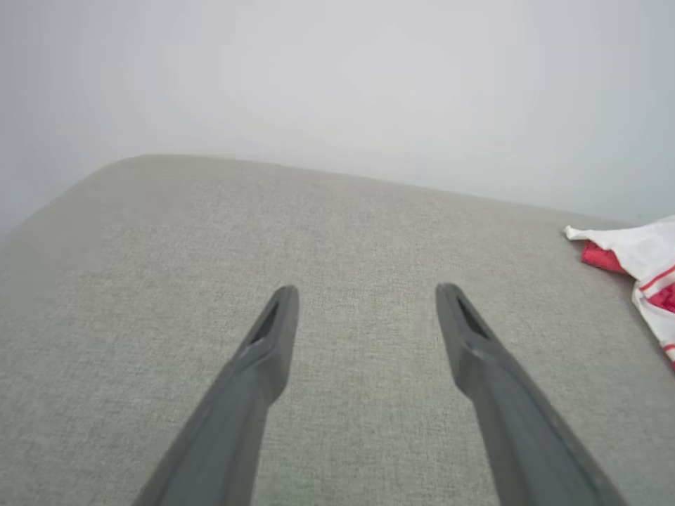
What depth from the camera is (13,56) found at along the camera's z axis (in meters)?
0.523

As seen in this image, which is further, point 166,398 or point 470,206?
point 470,206

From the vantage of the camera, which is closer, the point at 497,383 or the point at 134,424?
the point at 497,383

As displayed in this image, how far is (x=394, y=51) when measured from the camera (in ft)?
1.629

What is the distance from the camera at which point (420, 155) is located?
59.2cm

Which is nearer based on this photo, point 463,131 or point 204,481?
point 204,481

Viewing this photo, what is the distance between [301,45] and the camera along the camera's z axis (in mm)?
498

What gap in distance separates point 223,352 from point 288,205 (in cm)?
18.7

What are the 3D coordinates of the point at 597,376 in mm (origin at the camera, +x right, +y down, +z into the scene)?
(187, 90, 235)

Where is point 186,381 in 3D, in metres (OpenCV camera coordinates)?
(-0.088, 0.075, 0.214)

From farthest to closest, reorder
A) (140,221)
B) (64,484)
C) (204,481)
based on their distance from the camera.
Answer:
1. (140,221)
2. (64,484)
3. (204,481)

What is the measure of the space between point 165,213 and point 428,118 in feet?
1.366

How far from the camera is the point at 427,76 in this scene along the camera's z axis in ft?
1.691

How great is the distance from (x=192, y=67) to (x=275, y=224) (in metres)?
0.346

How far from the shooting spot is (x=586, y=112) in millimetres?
537

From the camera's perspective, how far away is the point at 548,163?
0.593m

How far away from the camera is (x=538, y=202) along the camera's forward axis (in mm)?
640

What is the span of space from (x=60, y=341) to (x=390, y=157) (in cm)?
50.2

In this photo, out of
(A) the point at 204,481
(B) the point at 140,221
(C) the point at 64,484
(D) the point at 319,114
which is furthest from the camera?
(D) the point at 319,114

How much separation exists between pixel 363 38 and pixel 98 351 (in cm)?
49.0

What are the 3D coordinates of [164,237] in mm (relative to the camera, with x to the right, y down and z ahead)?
(-150, -14, 317)

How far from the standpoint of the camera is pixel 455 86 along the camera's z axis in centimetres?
52.2

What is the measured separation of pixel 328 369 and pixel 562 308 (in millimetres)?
208
